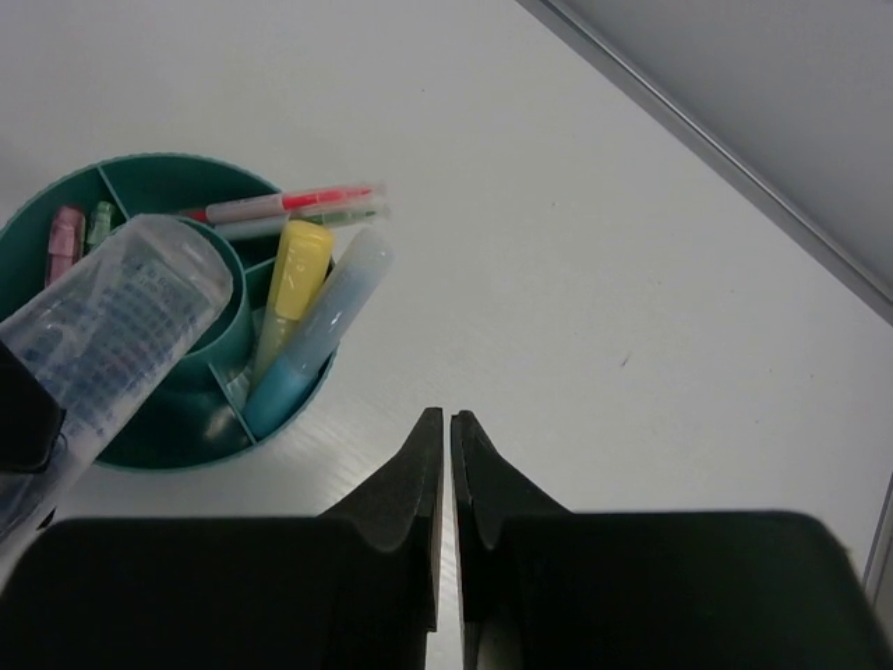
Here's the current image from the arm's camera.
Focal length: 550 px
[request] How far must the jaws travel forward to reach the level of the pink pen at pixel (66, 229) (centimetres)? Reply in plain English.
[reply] Measured along the approach axis, the fingertips are short of the pink pen at pixel (66, 229) by 12.1 cm.
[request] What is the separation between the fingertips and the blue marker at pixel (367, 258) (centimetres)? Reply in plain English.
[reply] From the end effector fingertips to the blue marker it is 11.6 cm.
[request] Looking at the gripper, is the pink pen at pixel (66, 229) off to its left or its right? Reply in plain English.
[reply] To grasp the pink pen at pixel (66, 229), the jaws have to slide left.
